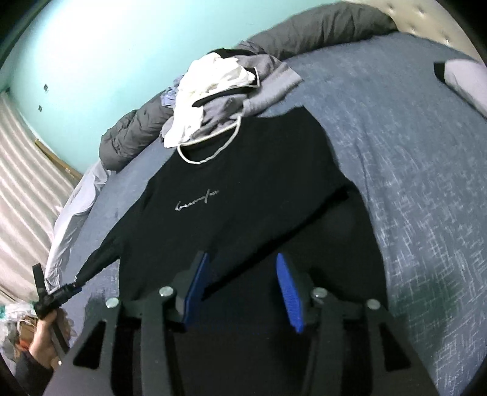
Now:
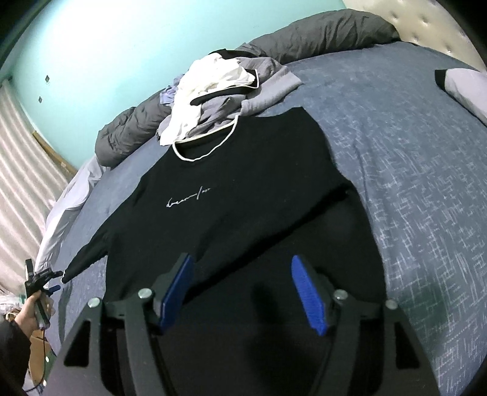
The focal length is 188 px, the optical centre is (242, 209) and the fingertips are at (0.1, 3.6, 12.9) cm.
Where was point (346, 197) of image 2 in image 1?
[348, 197]
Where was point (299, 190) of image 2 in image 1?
[302, 192]
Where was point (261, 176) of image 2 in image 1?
[265, 178]
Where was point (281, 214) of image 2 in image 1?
[284, 216]
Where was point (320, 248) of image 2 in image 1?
[323, 248]
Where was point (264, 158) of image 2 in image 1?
[268, 160]
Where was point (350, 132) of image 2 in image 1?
[351, 130]
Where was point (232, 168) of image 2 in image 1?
[238, 171]
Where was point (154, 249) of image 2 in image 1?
[165, 252]
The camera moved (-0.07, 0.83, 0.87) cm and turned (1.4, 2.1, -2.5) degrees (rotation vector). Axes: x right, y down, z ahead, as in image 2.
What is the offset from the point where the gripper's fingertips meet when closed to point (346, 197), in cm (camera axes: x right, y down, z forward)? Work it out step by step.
In image 1: (348, 197)
Lens distortion: too large to triangulate
Estimated depth ≈ 15.6 cm
Right of the camera ≈ 9.7 cm
Down from the camera ≈ -1.1 cm
Offset = (right, down, depth) - fingertips = (9.7, -1.1, 15.6) - (0.1, 3.6, 12.9) = (9.6, -4.7, 2.7) cm
Between the fingers? no
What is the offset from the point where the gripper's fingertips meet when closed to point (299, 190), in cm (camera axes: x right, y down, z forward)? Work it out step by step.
In image 1: (302, 192)
Lens distortion: small
Corrected for the turn = (302, 192) rotated by (-1.4, -2.1, 2.5) degrees = (295, 199)
Disparity in y = 199 - 190 = 9 px, too small to triangulate
Estimated depth ≈ 17.6 cm
Right of the camera = (x - centre x) * depth / focal length = (299 - 242) * 17.6 / 188 = 5.3 cm
Down from the camera = (y - centre y) * depth / focal length = (190 - 209) * 17.6 / 188 = -1.8 cm
Offset = (right, down, depth) - fingertips = (5.3, -1.8, 17.6) - (0.1, 3.6, 12.9) = (5.2, -5.4, 4.7) cm
Between the fingers? no
